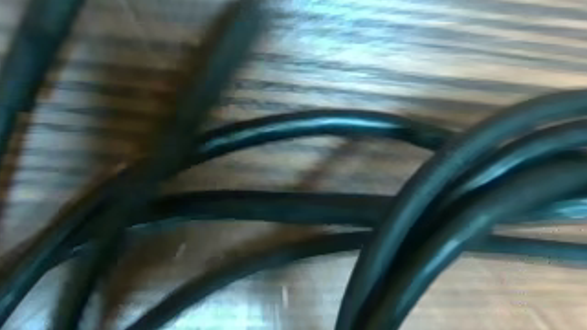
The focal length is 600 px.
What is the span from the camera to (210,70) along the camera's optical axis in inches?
4.33

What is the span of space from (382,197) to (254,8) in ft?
0.141

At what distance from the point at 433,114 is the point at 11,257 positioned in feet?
0.274

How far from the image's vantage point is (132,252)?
11.4 centimetres

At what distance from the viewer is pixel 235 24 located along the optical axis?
0.359 feet

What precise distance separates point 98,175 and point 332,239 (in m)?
0.045

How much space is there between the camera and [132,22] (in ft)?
0.351

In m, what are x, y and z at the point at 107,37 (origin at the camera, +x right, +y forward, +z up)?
(-0.032, 0.107, 0.022)

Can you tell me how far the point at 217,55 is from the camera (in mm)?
110

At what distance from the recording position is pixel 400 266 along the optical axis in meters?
0.096

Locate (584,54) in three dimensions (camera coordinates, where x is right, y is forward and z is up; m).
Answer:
(0.062, 0.122, 0.024)

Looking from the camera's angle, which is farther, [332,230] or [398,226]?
[332,230]

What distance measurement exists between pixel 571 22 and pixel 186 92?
0.261ft

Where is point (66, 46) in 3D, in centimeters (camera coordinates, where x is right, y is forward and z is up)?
(-3.8, 10.6, 2.0)

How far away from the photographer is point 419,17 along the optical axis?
115 mm

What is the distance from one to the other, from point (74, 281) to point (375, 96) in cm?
6.5

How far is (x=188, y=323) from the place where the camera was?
0.119m

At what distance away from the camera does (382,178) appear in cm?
12.0

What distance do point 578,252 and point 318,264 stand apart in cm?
5.7

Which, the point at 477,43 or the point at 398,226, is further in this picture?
the point at 477,43

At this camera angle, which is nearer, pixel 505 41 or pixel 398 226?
pixel 398 226
